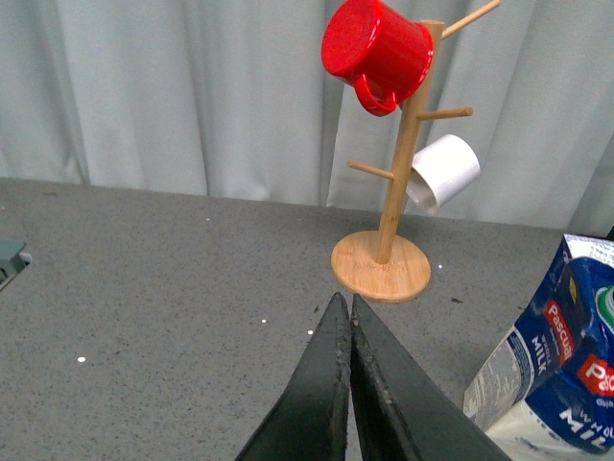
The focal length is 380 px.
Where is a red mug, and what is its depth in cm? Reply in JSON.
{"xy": [374, 47], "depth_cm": 29.6}
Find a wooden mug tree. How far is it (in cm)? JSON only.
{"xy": [392, 191], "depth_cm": 43.3}
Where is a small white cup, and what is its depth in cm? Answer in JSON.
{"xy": [441, 173], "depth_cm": 41.5}
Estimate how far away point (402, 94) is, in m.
0.34
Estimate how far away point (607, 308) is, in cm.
20.5
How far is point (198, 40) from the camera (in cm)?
51.3
